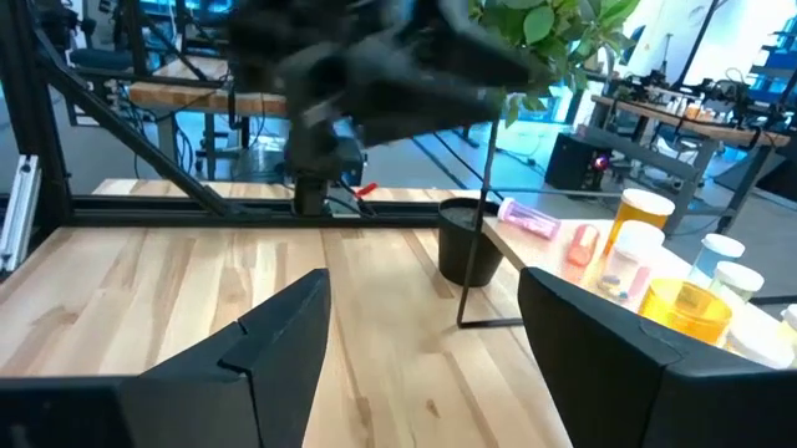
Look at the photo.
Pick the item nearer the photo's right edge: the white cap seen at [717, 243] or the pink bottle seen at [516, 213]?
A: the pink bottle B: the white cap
B
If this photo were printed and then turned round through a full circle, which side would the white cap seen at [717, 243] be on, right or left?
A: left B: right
B
